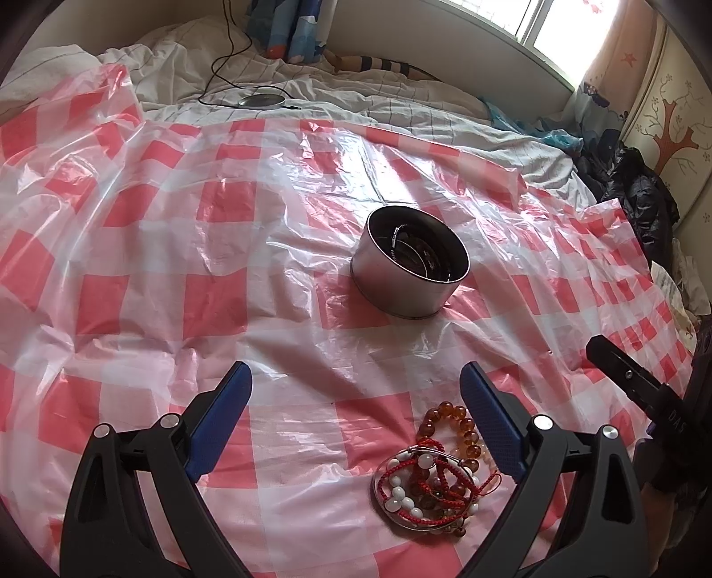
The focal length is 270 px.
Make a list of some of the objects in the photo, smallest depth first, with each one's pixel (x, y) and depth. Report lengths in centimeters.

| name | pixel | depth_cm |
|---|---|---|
| round silver disc | [169, 420] | 6.4 |
| round silver disc | [541, 422] | 6.5 |
| amber bead bracelet | [469, 448] | 16.3 |
| round silver disc | [265, 101] | 45.8 |

